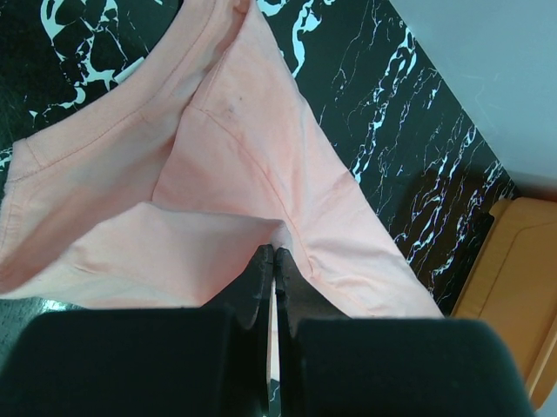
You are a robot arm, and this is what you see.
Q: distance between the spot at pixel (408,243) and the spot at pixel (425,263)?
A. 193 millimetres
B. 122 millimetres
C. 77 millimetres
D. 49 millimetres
C.
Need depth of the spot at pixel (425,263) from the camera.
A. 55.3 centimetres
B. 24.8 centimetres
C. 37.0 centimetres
A.
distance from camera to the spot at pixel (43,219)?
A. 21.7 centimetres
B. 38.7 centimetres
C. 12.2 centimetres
A.
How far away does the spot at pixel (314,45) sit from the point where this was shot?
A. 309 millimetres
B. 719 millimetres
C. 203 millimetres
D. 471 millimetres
A.
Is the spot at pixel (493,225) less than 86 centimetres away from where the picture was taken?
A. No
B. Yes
B.
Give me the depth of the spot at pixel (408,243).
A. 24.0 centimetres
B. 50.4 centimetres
B.
